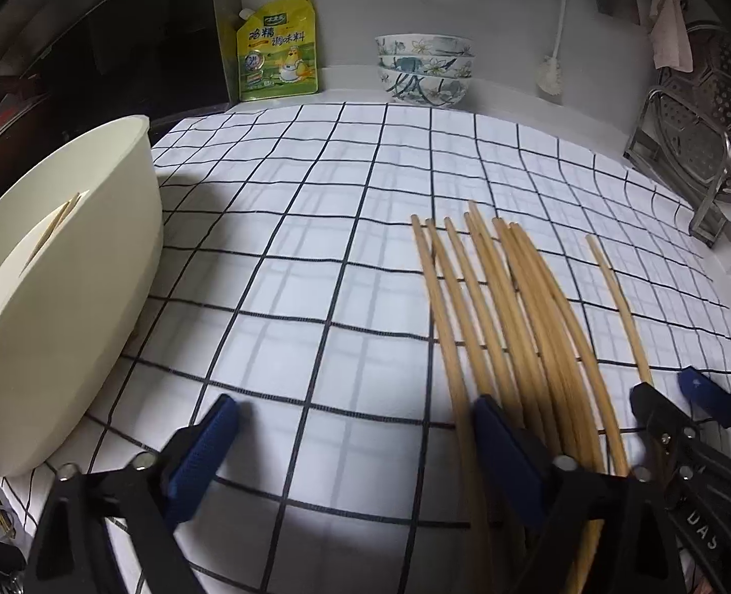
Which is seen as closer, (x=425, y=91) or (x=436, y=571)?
(x=436, y=571)

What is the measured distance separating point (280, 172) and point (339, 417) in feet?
0.63

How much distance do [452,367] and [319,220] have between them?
4.67 inches

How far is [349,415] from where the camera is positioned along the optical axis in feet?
0.37

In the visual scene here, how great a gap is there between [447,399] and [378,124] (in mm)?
267

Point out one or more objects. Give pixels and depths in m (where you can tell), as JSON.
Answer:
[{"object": "checked cloth", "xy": [304, 276], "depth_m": 0.158}, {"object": "hanging brush", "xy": [552, 74]}, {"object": "yellow seasoning pouch", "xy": [280, 54], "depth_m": 0.348}, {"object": "cream utensil holder", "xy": [51, 302]}]

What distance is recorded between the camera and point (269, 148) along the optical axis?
0.25 metres

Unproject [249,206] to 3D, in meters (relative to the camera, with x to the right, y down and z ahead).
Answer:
(-0.080, -0.064, 0.199)

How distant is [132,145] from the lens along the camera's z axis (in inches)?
3.98

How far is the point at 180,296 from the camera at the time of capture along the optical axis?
0.15 metres

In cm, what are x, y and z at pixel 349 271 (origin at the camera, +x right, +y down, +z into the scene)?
(-0.8, -1.3, 16.0)

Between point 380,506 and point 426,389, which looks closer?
point 380,506

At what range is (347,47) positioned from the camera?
35.6 centimetres

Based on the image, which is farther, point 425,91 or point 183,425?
point 425,91

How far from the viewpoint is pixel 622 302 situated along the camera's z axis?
154 mm

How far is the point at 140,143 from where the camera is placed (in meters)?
0.11

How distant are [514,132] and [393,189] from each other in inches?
7.00

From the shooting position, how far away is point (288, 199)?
7.94 inches
